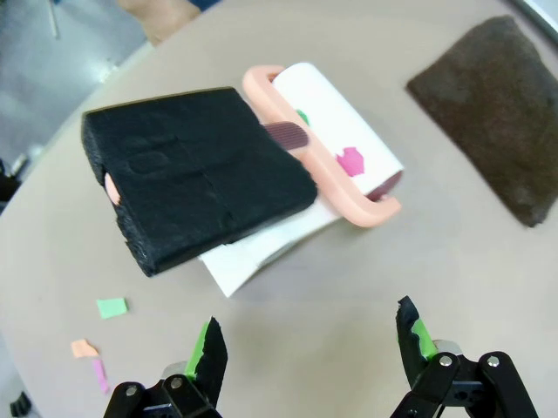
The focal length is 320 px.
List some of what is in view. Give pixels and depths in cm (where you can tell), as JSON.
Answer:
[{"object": "white sheet", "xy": [261, 252]}, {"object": "black block", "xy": [201, 173], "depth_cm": 12.5}, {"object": "pink-framed lint roller", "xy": [336, 144], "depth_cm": 18.8}]

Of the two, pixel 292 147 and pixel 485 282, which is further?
pixel 485 282

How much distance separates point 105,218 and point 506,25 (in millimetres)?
454

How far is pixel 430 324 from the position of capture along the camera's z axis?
0.216 metres

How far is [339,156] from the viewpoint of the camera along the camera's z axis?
0.186 meters

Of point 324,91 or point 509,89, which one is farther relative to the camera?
point 509,89

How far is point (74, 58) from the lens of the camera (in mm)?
1116

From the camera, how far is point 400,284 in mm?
224

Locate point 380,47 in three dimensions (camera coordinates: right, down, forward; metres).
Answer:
(0.093, -0.153, 0.253)

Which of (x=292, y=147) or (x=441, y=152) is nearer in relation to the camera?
(x=292, y=147)

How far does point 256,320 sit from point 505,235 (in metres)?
0.215

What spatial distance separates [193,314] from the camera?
9.56 inches

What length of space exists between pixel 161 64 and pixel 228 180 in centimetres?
23.3

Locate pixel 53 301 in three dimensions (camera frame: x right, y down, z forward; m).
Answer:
(-0.238, 0.093, 0.266)

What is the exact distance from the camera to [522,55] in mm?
218

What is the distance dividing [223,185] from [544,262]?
271mm

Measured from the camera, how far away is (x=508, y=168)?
21.2 cm

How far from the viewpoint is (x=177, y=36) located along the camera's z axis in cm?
28.9
